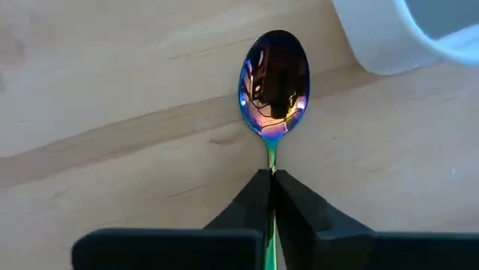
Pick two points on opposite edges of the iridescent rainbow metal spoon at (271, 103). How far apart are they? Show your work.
Actual span: about 2.9 cm
Opposite edges: (239, 103), (307, 103)
Span in pixels = 307 - 239 = 68 px
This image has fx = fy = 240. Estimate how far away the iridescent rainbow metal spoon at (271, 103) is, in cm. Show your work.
Distance from the camera = focal length * actual span / span in pixels = 240 * 2.9 / 68 = 10.2 cm
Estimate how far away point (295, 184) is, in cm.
8.6
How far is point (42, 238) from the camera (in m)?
0.108
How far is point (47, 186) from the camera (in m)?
0.109
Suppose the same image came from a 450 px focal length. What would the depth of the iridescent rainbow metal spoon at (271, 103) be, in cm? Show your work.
Distance from the camera = focal length * actual span / span in pixels = 450 * 2.9 / 68 = 19.2 cm
